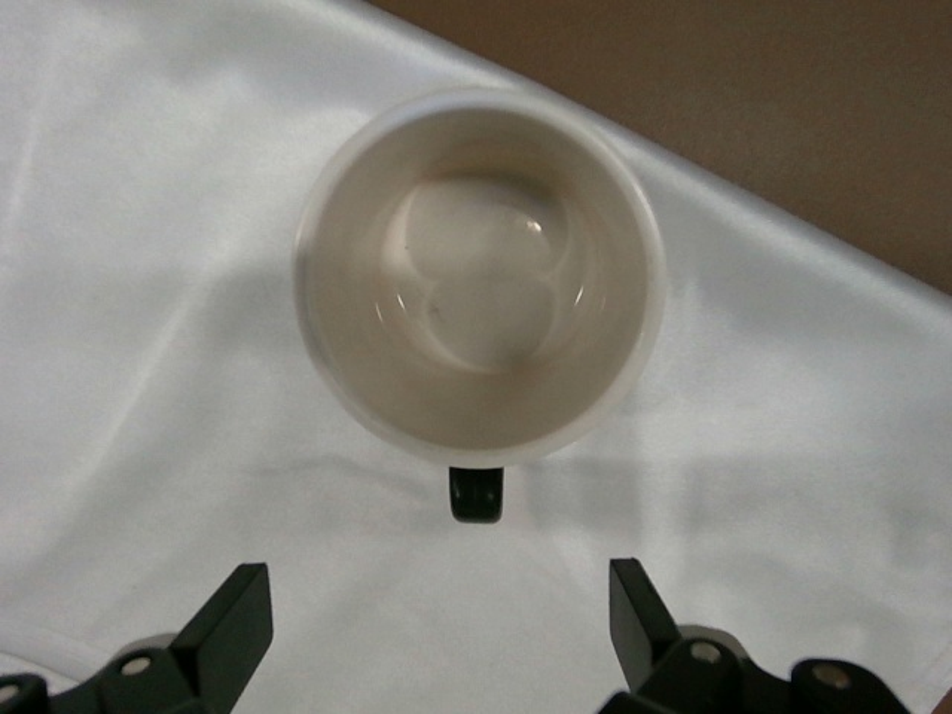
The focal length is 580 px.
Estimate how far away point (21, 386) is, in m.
0.255
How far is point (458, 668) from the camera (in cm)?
27.0
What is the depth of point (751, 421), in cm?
23.8
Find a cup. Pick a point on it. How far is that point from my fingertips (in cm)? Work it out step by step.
Where the fingertips would meet: pixel (441, 568), depth ≈ 16.4 cm
Cup: pixel (481, 256), depth ≈ 23.1 cm
Ahead = object depth − fingertip depth = 23.1 − 16.4 = 6.7 cm
Right of the fingertips ≈ 1.1 cm
Down from the fingertips ≈ -10.1 cm
Total distance = √(ahead² + right² + down²) = √(6.7² + 1.1² + (-10.1)²) = 12.2 cm
